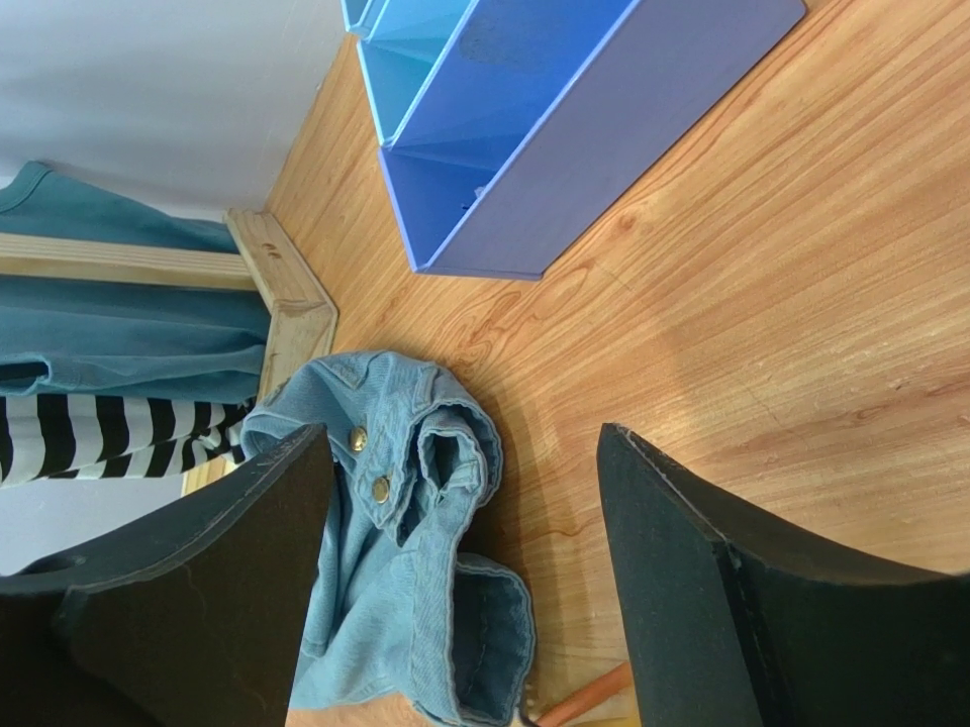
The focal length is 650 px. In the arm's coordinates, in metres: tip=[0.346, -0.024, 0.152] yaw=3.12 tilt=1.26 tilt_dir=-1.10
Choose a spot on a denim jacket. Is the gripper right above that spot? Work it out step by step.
Denim jacket: at (420, 629)
Where the gripper would land: (795, 433)
Gap right in the image ≈ -0.173 m
Gap up in the image ≈ -0.098 m
Image right, in the arm's axes = (cos(yaw), sin(yaw)) = (cos(3.12), sin(3.12)) = (-1.000, 0.022)
Image up, in the arm's axes = (-sin(yaw), cos(yaw)) = (-0.022, -1.000)
Move = gap right × image right + gap up × image up = -0.173 × (-1.000, 0.022) + (-0.098) × (-0.022, -1.000) = (0.175, 0.094) m
Target = tip + move = (0.346, -0.024) + (0.175, 0.094) = (0.521, 0.070) m
Length of the move = √(0.175² + 0.094²) = 0.199 m
Lined up (within 0.02 m)? 0.199 ≥ 0.02, so no
